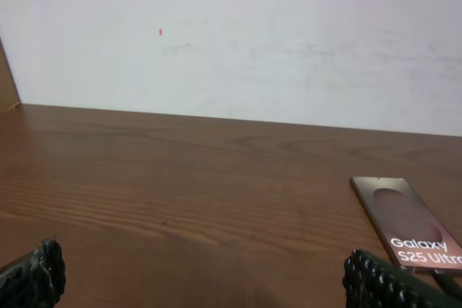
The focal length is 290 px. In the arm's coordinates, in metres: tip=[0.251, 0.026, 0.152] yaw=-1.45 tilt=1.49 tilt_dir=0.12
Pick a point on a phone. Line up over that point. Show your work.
Phone: at (424, 249)
Where the gripper would land: below the picture
Error right in the picture ~ 0.233 m
Error up in the picture ~ 0.152 m
Picture right, in the arm's axes = (cos(yaw), sin(yaw)) = (cos(-1.45), sin(-1.45)) = (0.121, -0.993)
Picture up, in the arm's axes = (-sin(yaw), cos(yaw)) = (0.993, 0.121)
Move = error right * picture right + error up * picture up = 0.233 * (0.121, -0.993) + 0.152 * (0.993, 0.121) = (0.179, -0.213) m
Target = tip + move = (0.251, 0.026) + (0.179, -0.213) = (0.430, -0.187) m
Distance to move = sqrt(0.179**2 + (-0.213)**2) = 0.278 m
Lined up before moving (within 0.02 m)? 0.278 >= 0.02, so no
